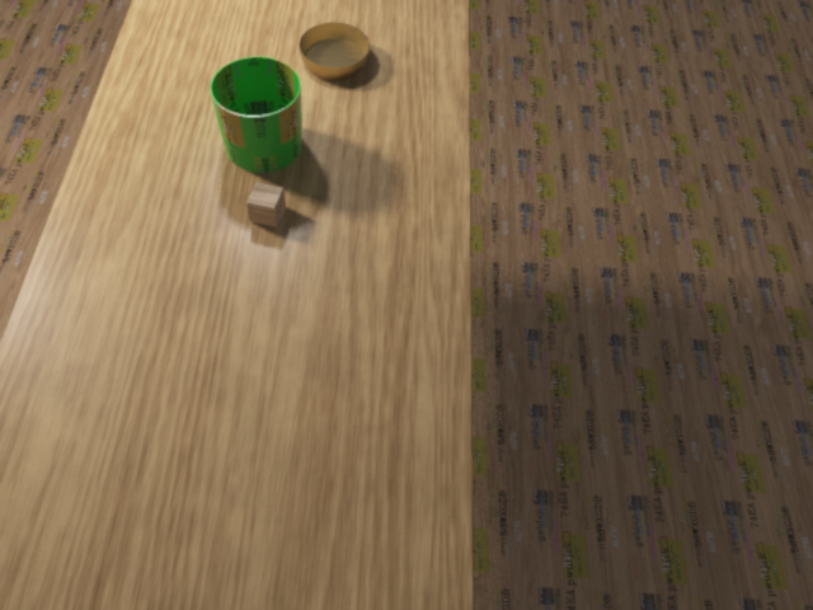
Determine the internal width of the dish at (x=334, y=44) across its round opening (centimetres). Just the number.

12

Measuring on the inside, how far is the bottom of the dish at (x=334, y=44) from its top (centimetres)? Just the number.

3

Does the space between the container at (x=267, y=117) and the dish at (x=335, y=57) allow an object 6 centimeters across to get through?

Yep.

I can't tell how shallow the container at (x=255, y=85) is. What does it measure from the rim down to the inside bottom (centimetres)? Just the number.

11

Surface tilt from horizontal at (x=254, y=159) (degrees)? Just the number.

85

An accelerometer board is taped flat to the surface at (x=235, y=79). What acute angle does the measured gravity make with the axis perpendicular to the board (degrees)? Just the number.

89

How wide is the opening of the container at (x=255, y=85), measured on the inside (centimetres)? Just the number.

12

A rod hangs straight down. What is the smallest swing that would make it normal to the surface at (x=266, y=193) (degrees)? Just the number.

0

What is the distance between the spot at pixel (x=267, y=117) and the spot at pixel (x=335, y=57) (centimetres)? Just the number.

30

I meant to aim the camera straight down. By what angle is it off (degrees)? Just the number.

34

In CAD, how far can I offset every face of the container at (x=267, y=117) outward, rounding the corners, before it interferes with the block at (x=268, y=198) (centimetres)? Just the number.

5

